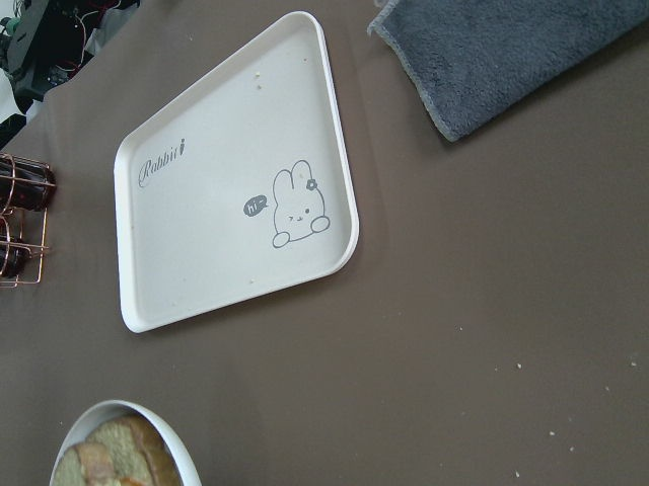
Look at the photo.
Between the point at (201, 197) and the point at (484, 263), the more distant from the lens is the point at (201, 197).
Seen from the camera, of the point at (22, 464) and the point at (370, 377) the further one is the point at (22, 464).
The depth of the point at (400, 414) is 11.8 inches.
The point at (314, 20) appears at a camera distance of 14.5 inches.
The point at (314, 20) lies at a distance from the point at (128, 350) of about 15.0 inches.
From where the picture was taken, the point at (128, 350) is about 19.9 inches away.
